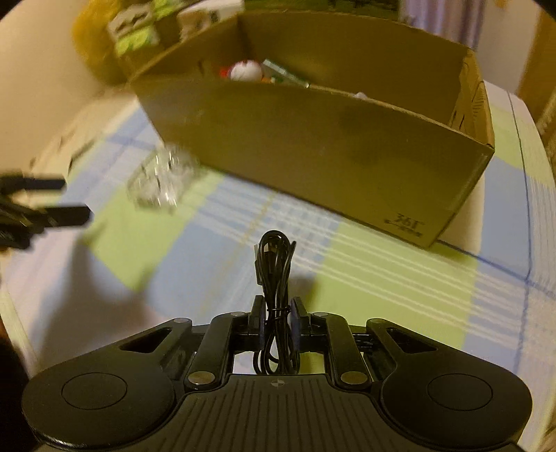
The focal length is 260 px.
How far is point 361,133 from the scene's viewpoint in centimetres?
14.9

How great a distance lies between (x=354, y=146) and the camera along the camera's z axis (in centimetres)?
16.2

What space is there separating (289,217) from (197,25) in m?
0.495

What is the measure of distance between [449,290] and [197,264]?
23.7 cm

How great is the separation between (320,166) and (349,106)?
6.8 cm

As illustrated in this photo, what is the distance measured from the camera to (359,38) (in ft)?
0.803

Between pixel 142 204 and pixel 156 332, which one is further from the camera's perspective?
pixel 142 204

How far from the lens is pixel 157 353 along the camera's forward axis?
0.209 ft

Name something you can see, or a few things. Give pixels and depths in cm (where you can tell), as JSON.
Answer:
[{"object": "plaid tabletop", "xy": [382, 278], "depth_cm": 21.2}, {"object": "coiled black cable", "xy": [275, 275]}]

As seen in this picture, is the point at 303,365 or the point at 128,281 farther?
the point at 128,281

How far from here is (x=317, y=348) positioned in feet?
0.289

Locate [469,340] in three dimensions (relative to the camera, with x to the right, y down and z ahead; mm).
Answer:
(168, 87, 170)

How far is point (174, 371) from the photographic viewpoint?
64 millimetres

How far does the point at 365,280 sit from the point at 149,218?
243mm

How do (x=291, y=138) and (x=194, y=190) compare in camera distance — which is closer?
(x=291, y=138)

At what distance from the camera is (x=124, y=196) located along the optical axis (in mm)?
305

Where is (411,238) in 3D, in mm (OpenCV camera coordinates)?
(121, -2, 212)

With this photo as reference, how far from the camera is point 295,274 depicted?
8.89 inches
